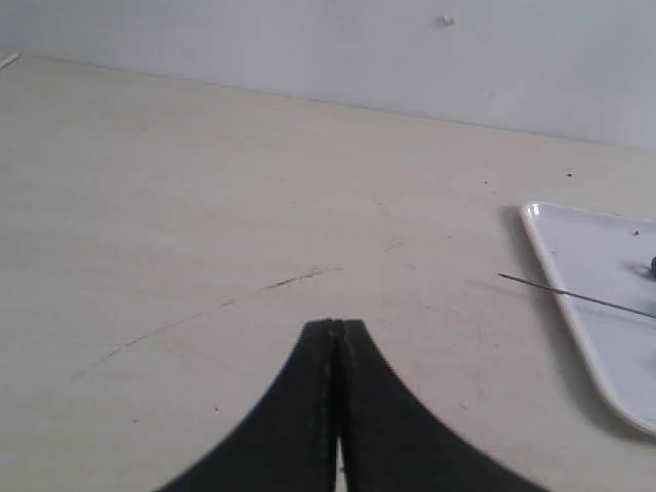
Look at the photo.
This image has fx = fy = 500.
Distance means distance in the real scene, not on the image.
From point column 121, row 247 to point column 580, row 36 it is 569 millimeters.
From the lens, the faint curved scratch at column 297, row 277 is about 386 millimeters away.
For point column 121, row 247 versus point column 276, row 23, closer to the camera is point column 121, row 247.
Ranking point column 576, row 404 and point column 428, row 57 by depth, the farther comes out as point column 428, row 57.
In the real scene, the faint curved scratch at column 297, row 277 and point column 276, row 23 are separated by 356 millimeters, point to point.
